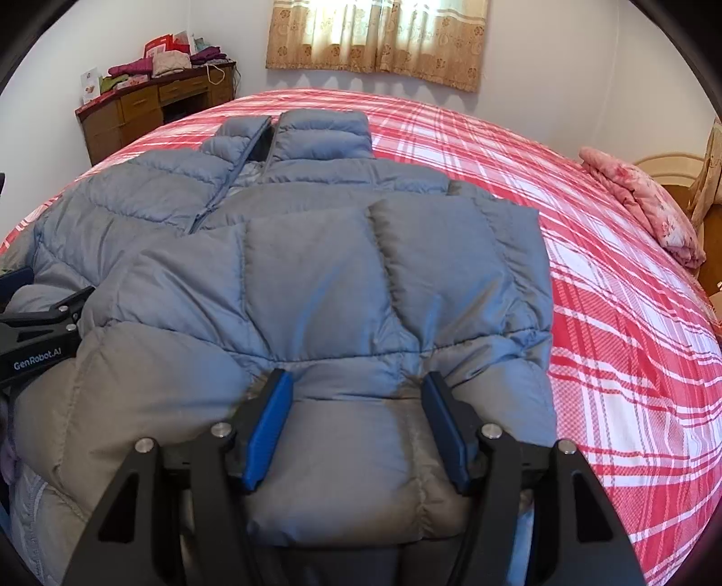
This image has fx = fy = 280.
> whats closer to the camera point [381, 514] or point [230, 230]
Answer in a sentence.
Of point [230, 230] and point [381, 514], the one nearer the lens is point [381, 514].
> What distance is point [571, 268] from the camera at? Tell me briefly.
The distance from the camera to point [571, 268] is 20.4 cm.
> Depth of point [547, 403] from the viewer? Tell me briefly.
The range from the camera to point [547, 403] is 8.9 cm.
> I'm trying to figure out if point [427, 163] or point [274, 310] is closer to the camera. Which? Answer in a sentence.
Of point [427, 163] and point [274, 310], nearest the camera position is point [274, 310].
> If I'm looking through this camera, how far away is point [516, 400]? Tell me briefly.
The depth at point [516, 400] is 8.7 cm.
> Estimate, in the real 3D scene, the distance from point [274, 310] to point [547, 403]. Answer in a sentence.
The real-world distance between point [274, 310] and point [547, 403] is approximately 12.3 cm.
